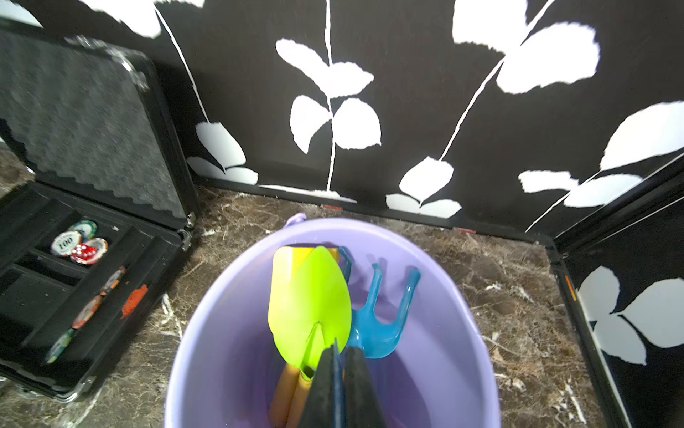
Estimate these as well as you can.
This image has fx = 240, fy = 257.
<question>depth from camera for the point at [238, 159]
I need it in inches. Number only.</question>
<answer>17.4</answer>
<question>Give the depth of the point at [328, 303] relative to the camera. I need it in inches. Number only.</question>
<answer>8.4</answer>
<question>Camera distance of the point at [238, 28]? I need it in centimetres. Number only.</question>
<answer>27.6</answer>
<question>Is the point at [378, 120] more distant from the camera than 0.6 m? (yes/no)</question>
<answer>No.</answer>
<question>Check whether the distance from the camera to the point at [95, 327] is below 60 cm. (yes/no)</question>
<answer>Yes.</answer>
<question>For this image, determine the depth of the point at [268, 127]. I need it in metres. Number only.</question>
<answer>0.377</answer>
